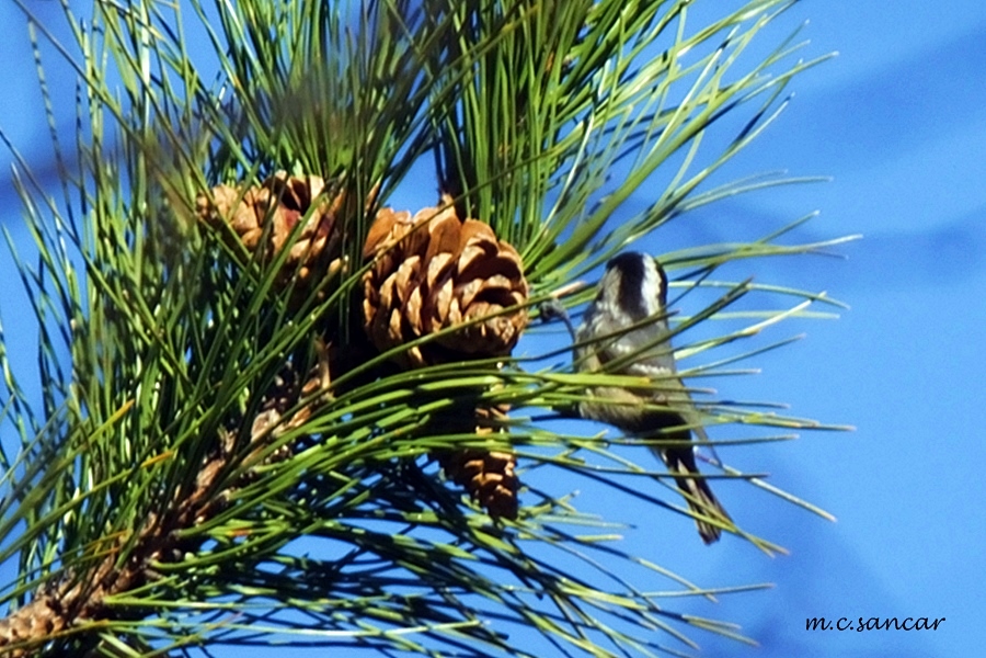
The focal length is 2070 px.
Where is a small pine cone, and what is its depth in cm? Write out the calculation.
Pixel: (442, 285)
Endpoints: (365, 244), (520, 331)
Size in pixels = sqrt((520 - 365)^2 + (331 - 244)^2) = 178 px
Real size: about 5.3 cm
Depth = focal length * real size / size in pixels = 2070 * 5.3 / 178 = 61.6 cm
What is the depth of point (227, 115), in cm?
64.0
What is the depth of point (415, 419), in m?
0.607
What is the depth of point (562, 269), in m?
0.659
